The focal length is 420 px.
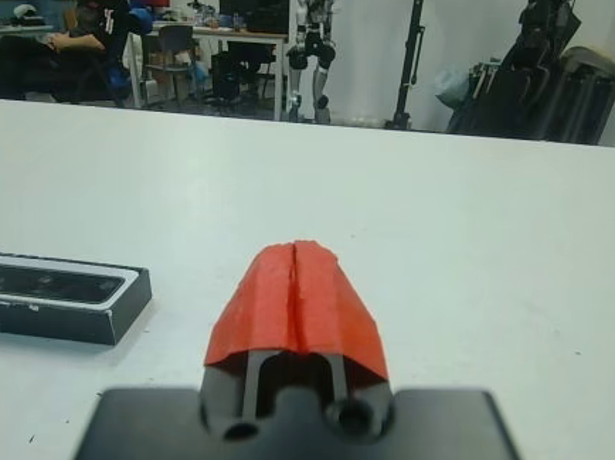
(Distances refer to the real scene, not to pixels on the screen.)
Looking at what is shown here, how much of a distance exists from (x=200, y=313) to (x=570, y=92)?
209.2cm

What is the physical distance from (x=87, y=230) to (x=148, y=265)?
8.0 cm

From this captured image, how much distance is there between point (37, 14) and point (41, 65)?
3.067 ft

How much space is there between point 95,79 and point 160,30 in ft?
2.26

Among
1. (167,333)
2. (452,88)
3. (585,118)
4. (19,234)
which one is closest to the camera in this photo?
(167,333)

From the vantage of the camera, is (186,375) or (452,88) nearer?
(186,375)

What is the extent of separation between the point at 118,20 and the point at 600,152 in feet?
8.37

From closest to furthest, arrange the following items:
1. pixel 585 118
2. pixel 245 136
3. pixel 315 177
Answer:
pixel 315 177
pixel 245 136
pixel 585 118

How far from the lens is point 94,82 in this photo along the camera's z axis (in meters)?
2.42

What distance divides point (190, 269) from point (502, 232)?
0.26 m

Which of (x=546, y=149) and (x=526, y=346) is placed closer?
(x=526, y=346)

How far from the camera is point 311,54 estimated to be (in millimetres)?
2374

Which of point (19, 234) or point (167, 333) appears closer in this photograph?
point (167, 333)

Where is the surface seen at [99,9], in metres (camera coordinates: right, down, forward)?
(-1.136, -1.196, 2.449)

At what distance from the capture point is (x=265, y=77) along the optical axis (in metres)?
3.33

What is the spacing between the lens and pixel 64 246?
0.30m

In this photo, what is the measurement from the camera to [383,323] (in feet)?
0.81

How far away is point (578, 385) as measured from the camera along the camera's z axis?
212 mm

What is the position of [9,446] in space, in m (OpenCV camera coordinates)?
(-0.122, 0.088, 0.156)

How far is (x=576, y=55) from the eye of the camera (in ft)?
6.41

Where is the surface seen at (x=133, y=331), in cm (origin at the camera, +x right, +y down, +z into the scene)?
(-9.6, 5.6, 22.5)

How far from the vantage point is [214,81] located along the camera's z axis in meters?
3.35

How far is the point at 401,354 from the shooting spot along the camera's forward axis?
22.4cm
